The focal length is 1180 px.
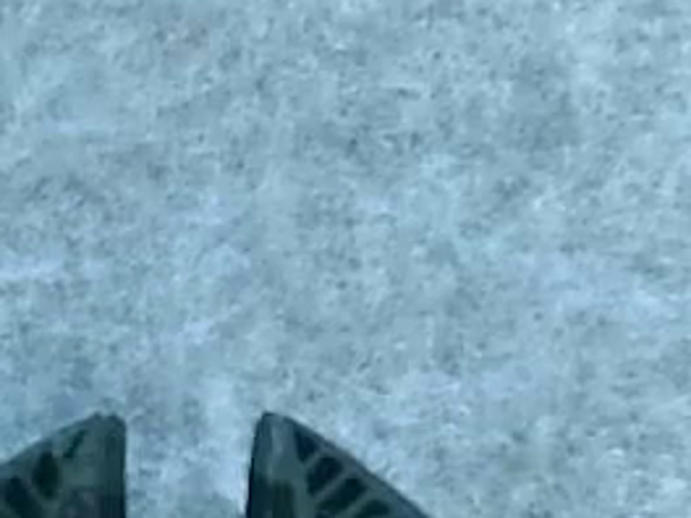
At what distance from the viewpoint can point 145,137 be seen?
16.7 centimetres

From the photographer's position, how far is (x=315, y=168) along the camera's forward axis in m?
0.169

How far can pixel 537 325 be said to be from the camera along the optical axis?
0.551 feet

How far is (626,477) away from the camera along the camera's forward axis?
16.4cm

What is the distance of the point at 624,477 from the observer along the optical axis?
0.164 m

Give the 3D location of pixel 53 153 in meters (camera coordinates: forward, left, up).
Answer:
(0.164, 0.041, 0.015)

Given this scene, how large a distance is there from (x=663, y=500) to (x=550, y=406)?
1.9 centimetres

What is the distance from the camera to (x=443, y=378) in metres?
0.164

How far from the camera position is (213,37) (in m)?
0.173

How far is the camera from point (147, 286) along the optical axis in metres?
0.161

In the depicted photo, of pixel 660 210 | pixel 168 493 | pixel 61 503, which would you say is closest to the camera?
pixel 61 503

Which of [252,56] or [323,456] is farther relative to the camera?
[252,56]

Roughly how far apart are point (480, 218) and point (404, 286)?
1.5 centimetres

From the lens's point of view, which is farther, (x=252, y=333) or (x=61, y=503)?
(x=252, y=333)

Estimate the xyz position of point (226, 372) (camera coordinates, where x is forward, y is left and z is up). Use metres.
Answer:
(0.159, 0.016, -0.015)

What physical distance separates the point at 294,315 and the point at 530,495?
39mm

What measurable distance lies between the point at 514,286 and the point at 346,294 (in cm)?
2.4

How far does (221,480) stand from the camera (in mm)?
155

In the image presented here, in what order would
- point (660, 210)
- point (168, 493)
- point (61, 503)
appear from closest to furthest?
point (61, 503) → point (168, 493) → point (660, 210)

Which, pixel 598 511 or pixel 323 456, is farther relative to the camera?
pixel 598 511

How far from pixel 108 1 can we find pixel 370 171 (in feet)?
0.152

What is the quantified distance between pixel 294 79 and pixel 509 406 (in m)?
0.055

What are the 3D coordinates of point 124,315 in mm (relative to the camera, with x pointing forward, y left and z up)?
(159, 30, -8)
